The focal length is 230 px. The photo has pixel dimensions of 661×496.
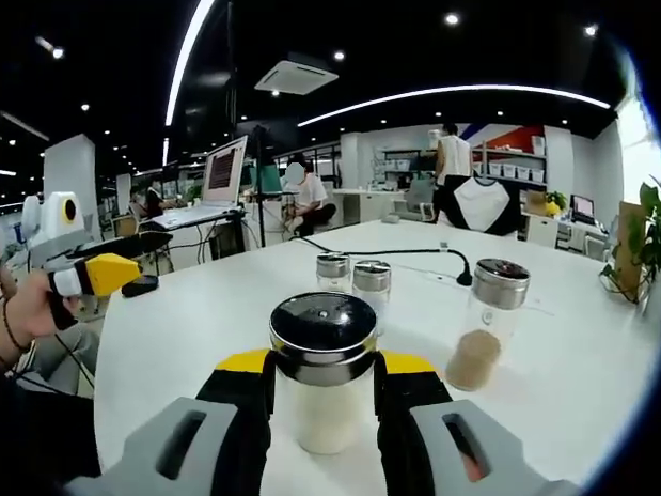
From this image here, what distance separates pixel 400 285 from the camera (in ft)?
1.29

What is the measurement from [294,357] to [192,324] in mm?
271

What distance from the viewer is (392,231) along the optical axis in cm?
83.2

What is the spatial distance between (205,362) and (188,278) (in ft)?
0.97

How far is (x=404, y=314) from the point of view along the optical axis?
302 millimetres

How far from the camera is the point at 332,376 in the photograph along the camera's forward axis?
8.7 centimetres

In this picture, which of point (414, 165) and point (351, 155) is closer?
point (414, 165)

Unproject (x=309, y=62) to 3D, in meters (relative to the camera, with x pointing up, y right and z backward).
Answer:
(2.307, -0.246, -2.090)

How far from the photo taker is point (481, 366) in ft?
0.49

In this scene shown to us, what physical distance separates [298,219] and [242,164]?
167.2 cm

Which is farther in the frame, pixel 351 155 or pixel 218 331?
pixel 351 155

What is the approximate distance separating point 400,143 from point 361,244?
17.241 feet

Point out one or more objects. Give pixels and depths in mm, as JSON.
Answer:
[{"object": "seasoning bottle", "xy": [325, 374], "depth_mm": 87}]

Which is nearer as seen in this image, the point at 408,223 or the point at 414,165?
the point at 408,223

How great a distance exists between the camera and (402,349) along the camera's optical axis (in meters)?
0.23

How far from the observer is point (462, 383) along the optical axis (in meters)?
0.16

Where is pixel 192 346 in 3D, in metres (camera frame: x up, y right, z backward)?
(-0.125, -0.174, -0.227)

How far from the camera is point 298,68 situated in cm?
215.6
